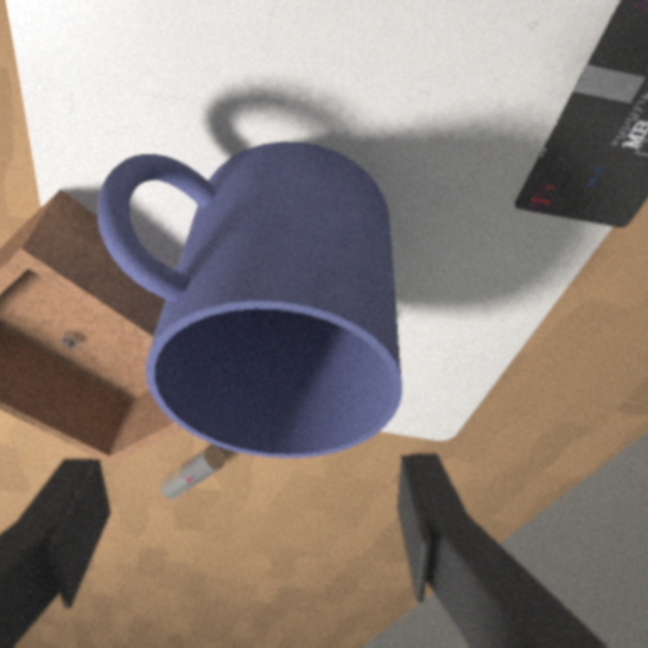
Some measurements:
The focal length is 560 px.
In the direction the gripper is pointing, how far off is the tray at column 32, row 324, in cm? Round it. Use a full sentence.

Projected onto the approach axis, the distance from the fingertips to the tray at column 32, row 324 comes to 19 centimeters.

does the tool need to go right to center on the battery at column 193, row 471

No.

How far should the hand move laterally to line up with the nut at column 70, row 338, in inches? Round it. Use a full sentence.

Measured sideways from the fingers, the position of the nut at column 70, row 338 is 5 inches left.

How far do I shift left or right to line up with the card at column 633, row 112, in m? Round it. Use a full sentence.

I need to move sideways to line up with the card at column 633, row 112, and the move is 0.14 meters right.

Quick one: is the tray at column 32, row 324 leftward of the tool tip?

Yes.

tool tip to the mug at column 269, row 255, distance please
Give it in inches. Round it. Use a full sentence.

The mug at column 269, row 255 lies roughly 3 inches from the fingertips.

